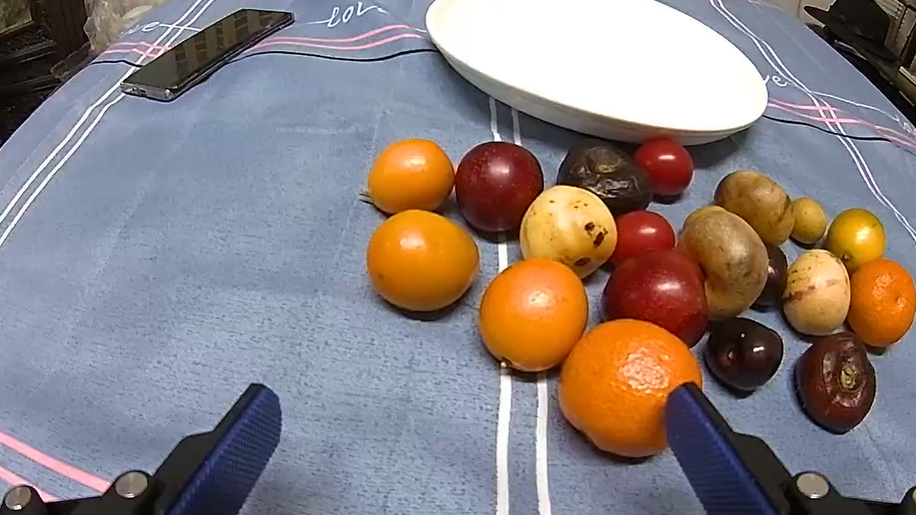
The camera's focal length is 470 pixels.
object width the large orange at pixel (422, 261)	0.038 metres
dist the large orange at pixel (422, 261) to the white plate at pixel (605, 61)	0.257 metres
